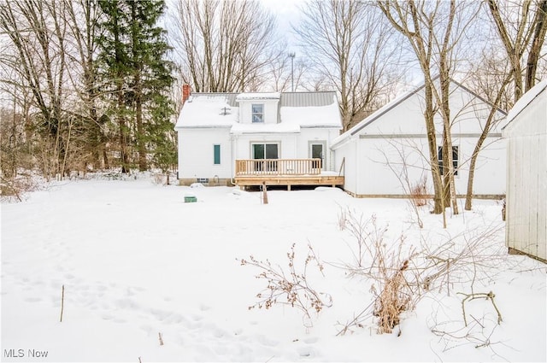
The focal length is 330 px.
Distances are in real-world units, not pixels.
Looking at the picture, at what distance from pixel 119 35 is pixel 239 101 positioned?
9.37m

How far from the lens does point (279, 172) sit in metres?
15.3

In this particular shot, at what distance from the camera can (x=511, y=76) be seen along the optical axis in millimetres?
7344

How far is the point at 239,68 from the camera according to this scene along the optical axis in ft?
87.1

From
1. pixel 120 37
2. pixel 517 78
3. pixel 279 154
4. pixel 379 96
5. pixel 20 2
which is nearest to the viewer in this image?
pixel 517 78

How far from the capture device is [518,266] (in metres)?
3.96

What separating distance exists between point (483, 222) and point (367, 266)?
3.84 meters

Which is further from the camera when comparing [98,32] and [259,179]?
[98,32]

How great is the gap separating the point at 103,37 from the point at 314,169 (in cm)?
1539

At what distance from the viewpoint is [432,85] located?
289 inches

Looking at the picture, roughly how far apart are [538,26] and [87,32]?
22082mm

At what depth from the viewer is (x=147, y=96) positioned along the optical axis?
2111cm

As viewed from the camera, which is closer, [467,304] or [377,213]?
[467,304]

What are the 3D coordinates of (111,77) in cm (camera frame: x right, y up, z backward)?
(-958, 617, -1961)

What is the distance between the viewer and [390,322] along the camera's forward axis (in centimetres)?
297

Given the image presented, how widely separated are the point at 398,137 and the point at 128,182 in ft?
50.1

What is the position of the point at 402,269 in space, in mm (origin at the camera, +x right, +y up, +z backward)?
(1159, -793, -2986)

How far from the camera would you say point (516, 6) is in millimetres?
6715

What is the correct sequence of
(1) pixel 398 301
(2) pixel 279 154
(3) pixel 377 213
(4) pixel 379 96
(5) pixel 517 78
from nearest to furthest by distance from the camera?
(1) pixel 398 301
(5) pixel 517 78
(3) pixel 377 213
(2) pixel 279 154
(4) pixel 379 96

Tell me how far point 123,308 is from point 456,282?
11.5 feet

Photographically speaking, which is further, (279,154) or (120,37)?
(120,37)

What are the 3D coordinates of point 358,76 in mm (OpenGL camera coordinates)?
(6097, 7537, -23766)

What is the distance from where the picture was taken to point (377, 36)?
895 inches
